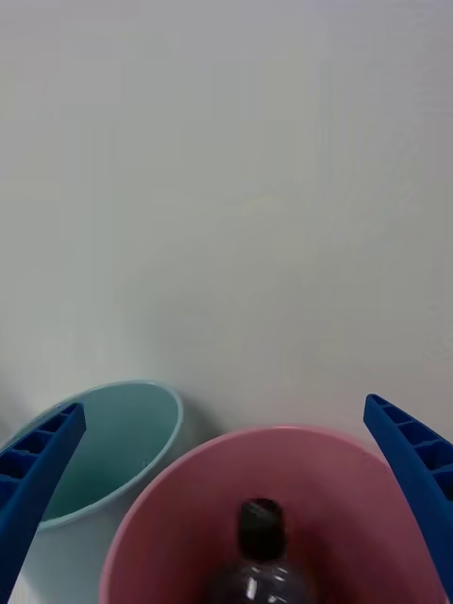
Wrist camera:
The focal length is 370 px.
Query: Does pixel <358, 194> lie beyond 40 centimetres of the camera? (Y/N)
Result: N.
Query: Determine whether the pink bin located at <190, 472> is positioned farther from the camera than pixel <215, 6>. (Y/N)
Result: Y.
